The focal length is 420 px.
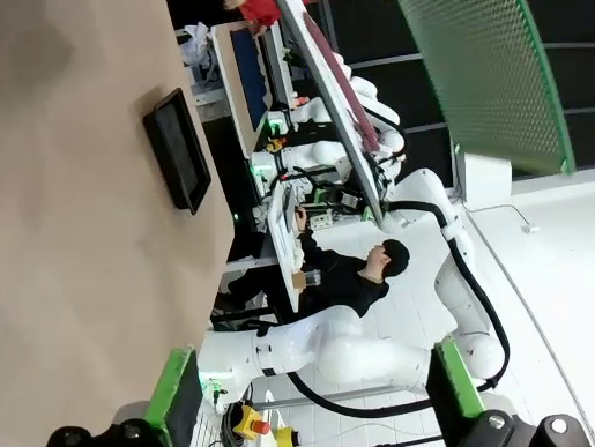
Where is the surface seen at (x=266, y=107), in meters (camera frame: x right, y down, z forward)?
(-0.188, -0.685, 2.421)

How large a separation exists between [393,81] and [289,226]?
9.488 feet

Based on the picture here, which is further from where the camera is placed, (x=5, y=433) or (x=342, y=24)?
(x=342, y=24)

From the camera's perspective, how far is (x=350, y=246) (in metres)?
4.422

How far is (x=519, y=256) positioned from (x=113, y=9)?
425.5 centimetres

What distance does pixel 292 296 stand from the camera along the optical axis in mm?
2174

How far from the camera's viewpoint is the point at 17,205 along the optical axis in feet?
1.018

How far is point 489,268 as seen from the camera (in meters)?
3.850

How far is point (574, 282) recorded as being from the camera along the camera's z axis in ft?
10.886

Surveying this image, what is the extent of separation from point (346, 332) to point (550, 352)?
275.6 centimetres

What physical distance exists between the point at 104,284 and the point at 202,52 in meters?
1.718

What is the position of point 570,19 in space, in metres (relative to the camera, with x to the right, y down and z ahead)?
(3.117, -2.416, 3.711)

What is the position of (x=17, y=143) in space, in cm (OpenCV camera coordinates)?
(-25.5, -7.4, 31.8)

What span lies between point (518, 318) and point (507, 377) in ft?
2.154

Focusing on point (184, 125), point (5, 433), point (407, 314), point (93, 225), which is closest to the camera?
point (5, 433)

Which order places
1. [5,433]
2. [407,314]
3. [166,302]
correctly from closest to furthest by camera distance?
[5,433] < [166,302] < [407,314]

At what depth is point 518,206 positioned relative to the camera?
4.623 meters

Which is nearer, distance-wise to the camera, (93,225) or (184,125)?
(93,225)

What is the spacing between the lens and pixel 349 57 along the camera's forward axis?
14.248 ft

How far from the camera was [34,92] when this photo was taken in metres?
0.343

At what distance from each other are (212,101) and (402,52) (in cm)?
325.2

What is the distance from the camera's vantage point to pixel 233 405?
101.2 cm

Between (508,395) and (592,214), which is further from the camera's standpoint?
(592,214)
